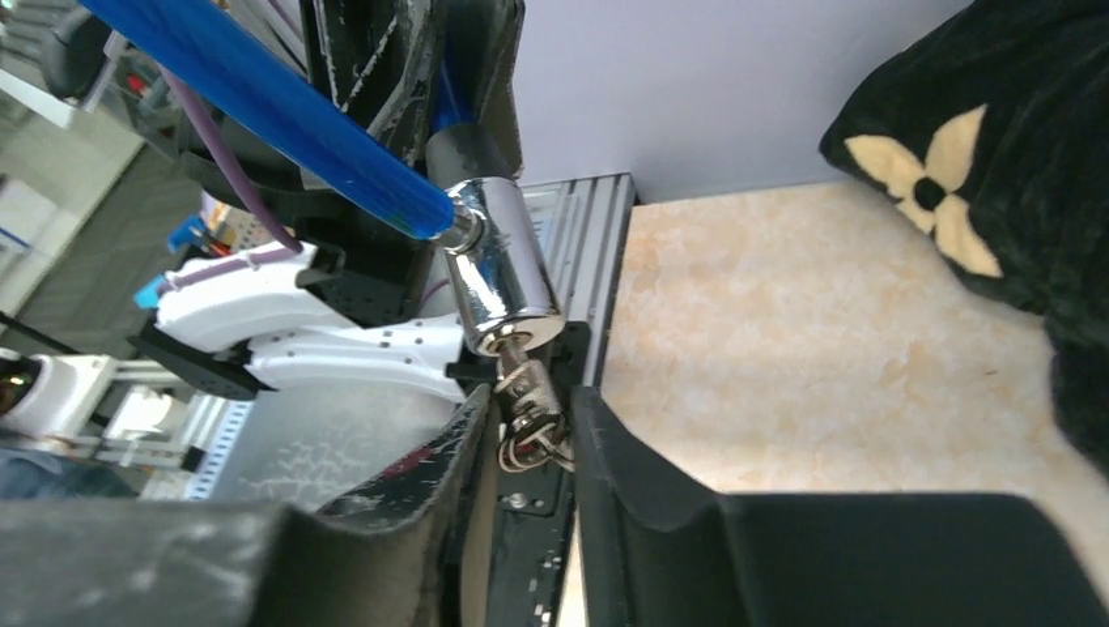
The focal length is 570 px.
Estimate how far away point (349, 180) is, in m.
0.105
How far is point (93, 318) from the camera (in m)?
2.601
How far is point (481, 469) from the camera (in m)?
0.108
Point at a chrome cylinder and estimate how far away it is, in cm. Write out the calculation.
Pixel: (506, 299)
Edges: (465, 182), (520, 345)
Apparent span = sqrt((520 - 465)**2 + (345 - 182)**2) = 172 px
True span ~ 4.4 cm
Distance from the camera = focal length * true span / apparent span = 570 * 4.4 / 172 = 14.6 cm
